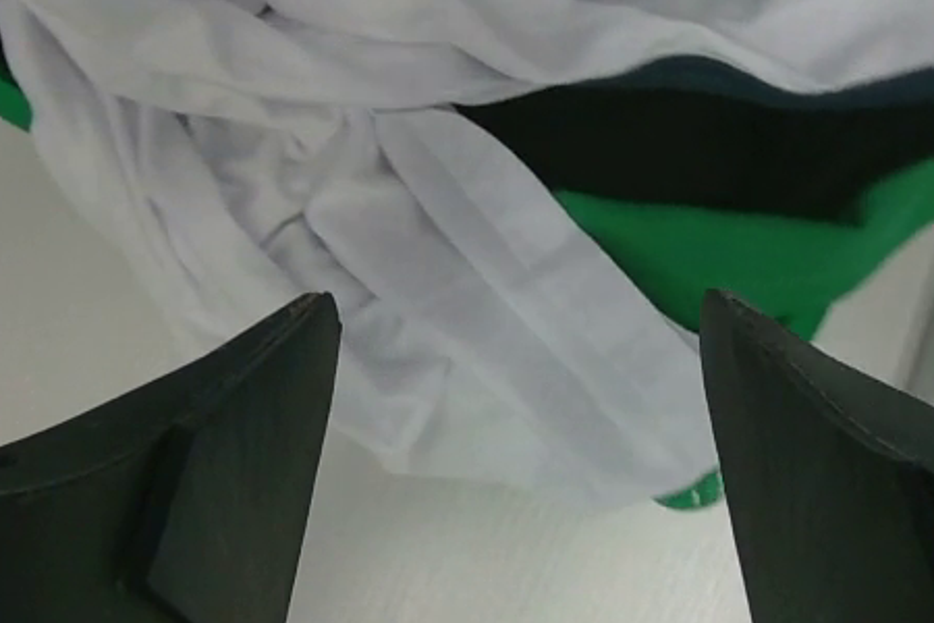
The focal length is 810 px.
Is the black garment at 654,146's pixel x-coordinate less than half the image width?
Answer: no
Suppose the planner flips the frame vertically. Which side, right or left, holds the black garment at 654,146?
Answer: right
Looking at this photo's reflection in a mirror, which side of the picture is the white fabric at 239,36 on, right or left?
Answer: right
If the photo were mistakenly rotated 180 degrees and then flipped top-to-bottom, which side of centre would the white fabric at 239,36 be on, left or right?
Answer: right
